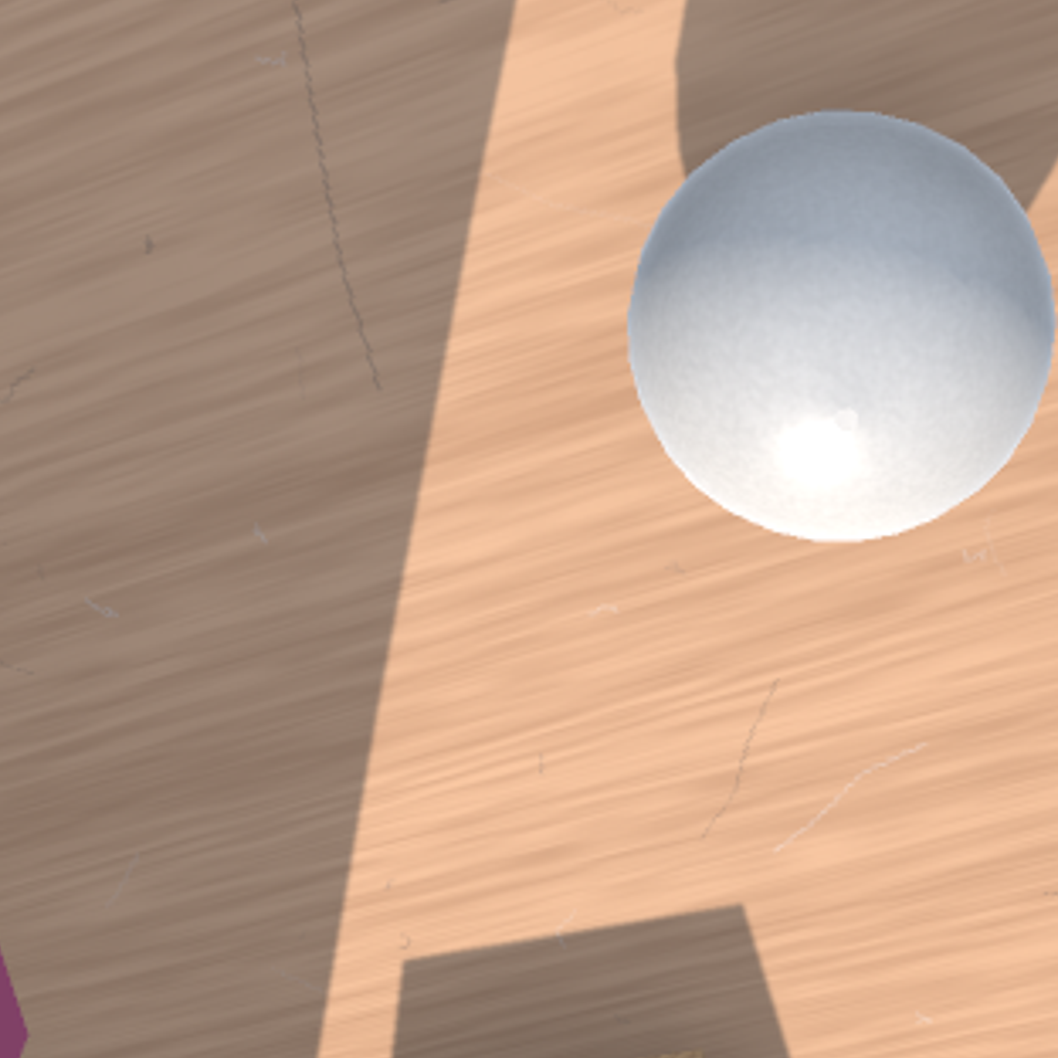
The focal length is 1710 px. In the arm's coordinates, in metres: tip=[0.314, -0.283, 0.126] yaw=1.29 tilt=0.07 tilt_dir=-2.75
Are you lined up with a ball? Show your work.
Ball: at (842, 327)
Spot straight below the gripper: (732, 483)
Gap right in the image ≈ 0.010 m
Gap up in the image ≈ 0.016 m
Image right, in the arm's axes = (cos(yaw), sin(yaw)) = (cos(1.29), sin(1.29)) = (0.277, 0.961)
Image up, in the arm's axes = (-sin(yaw), cos(yaw)) = (-0.961, 0.277)
Move = gap right × image right + gap up × image up = 0.010 × (0.277, 0.961) + 0.016 × (-0.961, 0.277) = (-0.013, 0.014) m
New position = tip + move = (0.314, -0.283) + (-0.013, 0.014) = (0.301, -0.269) m
Length of the move = √((-0.013)² + 0.014²) = 0.019 m
Lined up (within 0.02 m)? 0.019 < 0.02, so yes
